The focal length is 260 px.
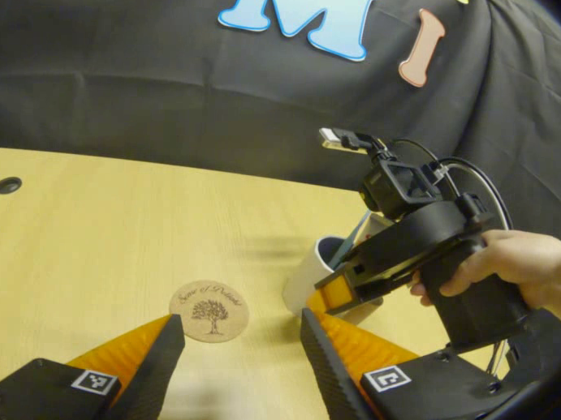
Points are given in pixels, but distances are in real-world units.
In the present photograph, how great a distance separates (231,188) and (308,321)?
450 millimetres

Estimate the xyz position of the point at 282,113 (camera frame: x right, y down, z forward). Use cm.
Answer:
(1.1, -30.0, 66.7)

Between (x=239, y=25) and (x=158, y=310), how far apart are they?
2.279ft

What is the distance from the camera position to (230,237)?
42.4cm

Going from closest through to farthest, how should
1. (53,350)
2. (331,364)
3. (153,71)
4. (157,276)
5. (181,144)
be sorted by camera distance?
1. (331,364)
2. (53,350)
3. (157,276)
4. (153,71)
5. (181,144)

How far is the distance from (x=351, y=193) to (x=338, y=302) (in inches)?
23.49

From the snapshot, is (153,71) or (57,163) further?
(153,71)

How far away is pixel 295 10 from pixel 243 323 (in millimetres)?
772

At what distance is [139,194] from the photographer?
42.3 cm

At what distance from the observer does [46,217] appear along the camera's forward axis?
0.285 m

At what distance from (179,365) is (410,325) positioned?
0.389 meters

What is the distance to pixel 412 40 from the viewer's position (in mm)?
551

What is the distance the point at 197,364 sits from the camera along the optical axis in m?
0.231

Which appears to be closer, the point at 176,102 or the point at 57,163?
the point at 57,163

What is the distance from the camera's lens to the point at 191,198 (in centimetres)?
47.0

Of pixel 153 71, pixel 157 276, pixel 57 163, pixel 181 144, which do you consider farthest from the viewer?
pixel 181 144

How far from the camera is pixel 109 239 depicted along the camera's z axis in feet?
1.034

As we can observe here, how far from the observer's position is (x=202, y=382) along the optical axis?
0.214 meters

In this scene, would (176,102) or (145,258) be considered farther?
(176,102)

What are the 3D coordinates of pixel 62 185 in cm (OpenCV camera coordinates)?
(-39.7, -4.9, 35.4)

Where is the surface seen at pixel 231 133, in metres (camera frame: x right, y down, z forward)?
(-0.127, -0.235, 0.663)

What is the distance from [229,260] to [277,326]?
0.438ft

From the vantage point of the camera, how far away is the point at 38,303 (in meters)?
0.186
